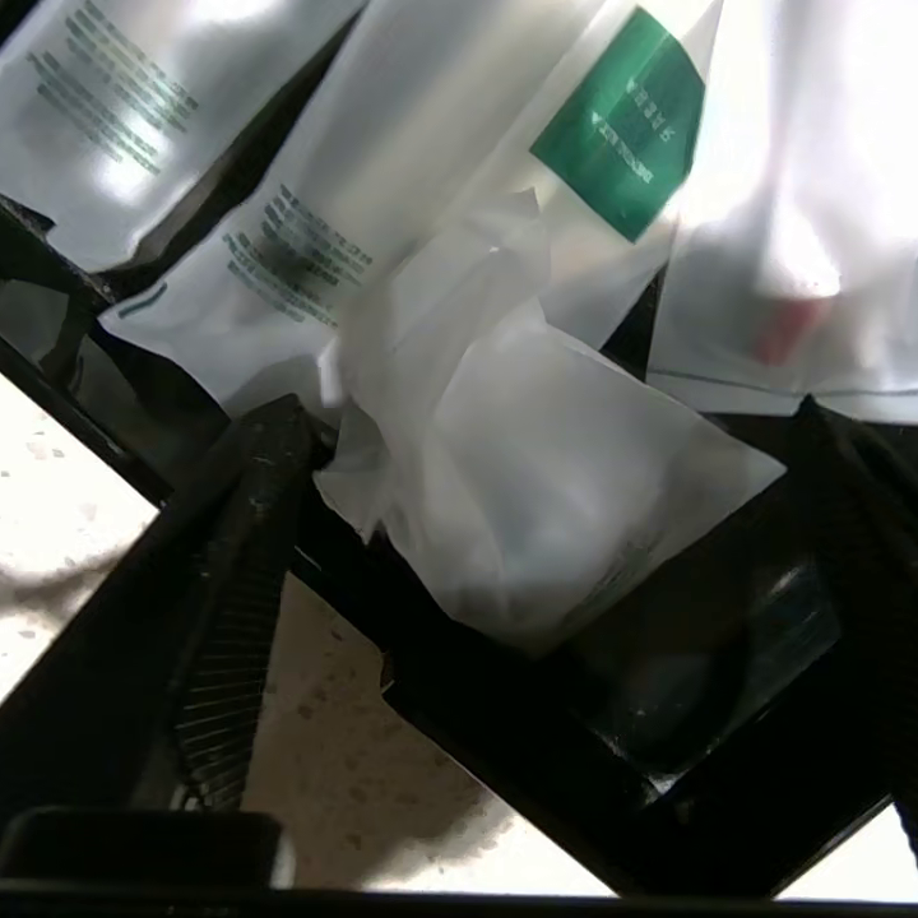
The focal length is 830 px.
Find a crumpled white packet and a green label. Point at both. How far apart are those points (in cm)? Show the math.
Crumpled white packet: at (548, 509), depth ≈ 13.3 cm
Green label: at (625, 121), depth ≈ 14.0 cm
Offset across the image ≈ 6.7 cm
Depth offset = 14.0 − 13.3 = 0.7 cm
Distance = √(offset across the image² + depth offset²) = √(6.7² + 0.7²) = 6.7 cm
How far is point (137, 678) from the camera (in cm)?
7.2
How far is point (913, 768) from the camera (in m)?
0.088
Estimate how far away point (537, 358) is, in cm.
13.2
